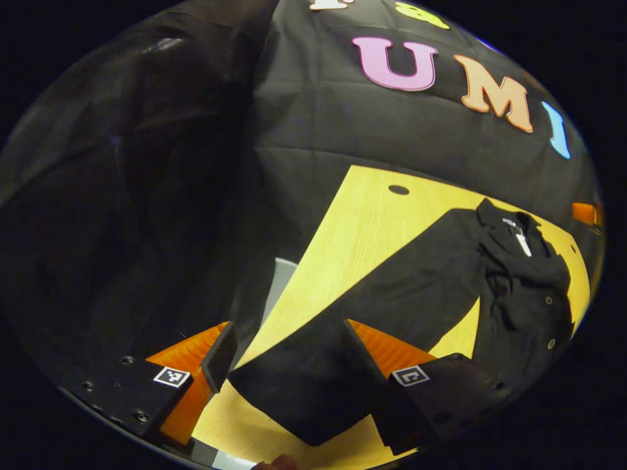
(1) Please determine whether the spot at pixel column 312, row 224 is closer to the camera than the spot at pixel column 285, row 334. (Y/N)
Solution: N
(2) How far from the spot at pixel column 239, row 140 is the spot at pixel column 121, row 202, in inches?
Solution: distance from the spot at pixel column 121, row 202 to the spot at pixel column 239, row 140 is roughly 20.6in
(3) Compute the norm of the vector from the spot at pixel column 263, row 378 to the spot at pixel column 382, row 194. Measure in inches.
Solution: The real-world distance between the spot at pixel column 263, row 378 and the spot at pixel column 382, row 194 is approximately 17.5in.
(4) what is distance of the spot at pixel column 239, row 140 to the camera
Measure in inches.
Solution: Looking through the camera, the spot at pixel column 239, row 140 is about 24.5in away.
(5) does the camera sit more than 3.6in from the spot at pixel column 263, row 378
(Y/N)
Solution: Y
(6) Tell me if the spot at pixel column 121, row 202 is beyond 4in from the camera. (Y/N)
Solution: Y
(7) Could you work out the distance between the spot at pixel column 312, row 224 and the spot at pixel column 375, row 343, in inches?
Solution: The straight-line distance between the spot at pixel column 312, row 224 and the spot at pixel column 375, row 343 is 34.7in.
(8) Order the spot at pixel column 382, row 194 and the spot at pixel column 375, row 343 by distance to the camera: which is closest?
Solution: Of the two, the spot at pixel column 382, row 194 and the spot at pixel column 375, row 343, the one nearest the camera is the spot at pixel column 375, row 343.
